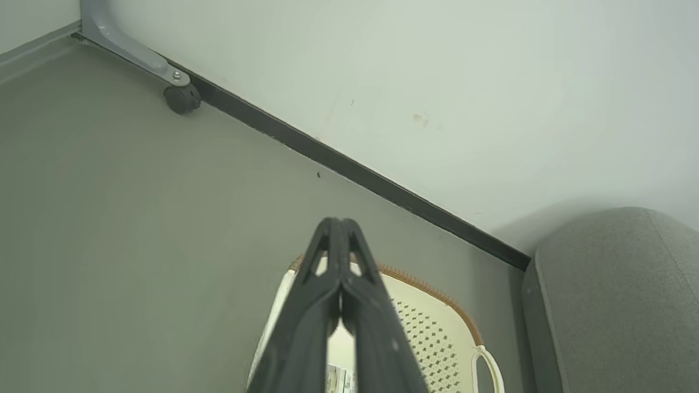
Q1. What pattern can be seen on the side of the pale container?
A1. It has rows of small dark holes.

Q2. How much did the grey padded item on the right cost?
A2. The photo can't tell me that.

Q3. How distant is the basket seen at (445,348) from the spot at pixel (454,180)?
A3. roughly 36.1 centimeters

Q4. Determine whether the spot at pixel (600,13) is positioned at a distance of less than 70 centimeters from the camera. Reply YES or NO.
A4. YES

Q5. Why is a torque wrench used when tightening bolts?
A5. It lets you tighten a bolt to a set torque so it is neither too loose nor too tight.

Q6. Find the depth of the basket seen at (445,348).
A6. roughly 53.3 centimeters

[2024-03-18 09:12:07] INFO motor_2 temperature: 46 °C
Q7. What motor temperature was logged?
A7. 46 °C

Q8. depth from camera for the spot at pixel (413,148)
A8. roughly 73.3 centimeters

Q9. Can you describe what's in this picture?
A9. A gripper points down at a cream basket with a brown rim on a grey floor, with a white wall behind, a rounded grey padded item on the right and a wheeled metal leg at the top left.

